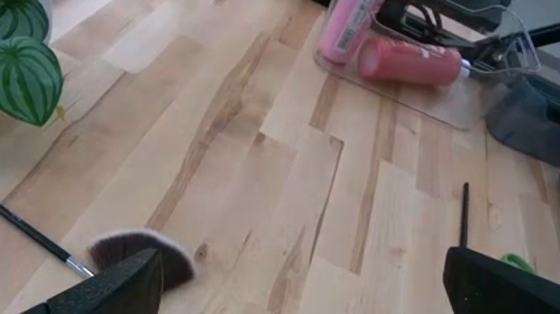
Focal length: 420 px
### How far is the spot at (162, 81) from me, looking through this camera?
The estimated depth of the spot at (162, 81) from the camera is 16.8 inches.

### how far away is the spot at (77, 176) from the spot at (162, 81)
From the spot at (162, 81) to the spot at (77, 176) it is 5.7 inches.

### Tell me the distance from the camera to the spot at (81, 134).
The spot at (81, 134) sits 13.8 inches from the camera.

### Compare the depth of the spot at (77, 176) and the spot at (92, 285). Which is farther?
Of the two, the spot at (77, 176) and the spot at (92, 285), the farther is the spot at (77, 176).

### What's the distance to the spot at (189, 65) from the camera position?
The spot at (189, 65) appears at a camera distance of 18.1 inches.

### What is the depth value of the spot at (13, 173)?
The depth of the spot at (13, 173) is 12.0 inches.

